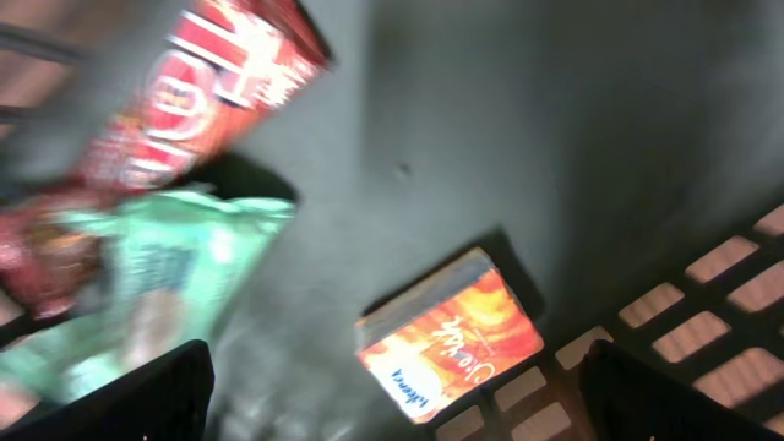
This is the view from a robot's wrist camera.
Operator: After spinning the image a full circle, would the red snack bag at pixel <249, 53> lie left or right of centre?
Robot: left
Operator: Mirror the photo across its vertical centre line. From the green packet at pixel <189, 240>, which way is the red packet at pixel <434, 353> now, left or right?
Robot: left
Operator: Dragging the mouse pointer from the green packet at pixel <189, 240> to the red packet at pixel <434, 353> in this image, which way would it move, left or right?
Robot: right
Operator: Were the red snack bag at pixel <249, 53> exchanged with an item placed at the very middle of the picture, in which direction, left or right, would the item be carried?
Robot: left
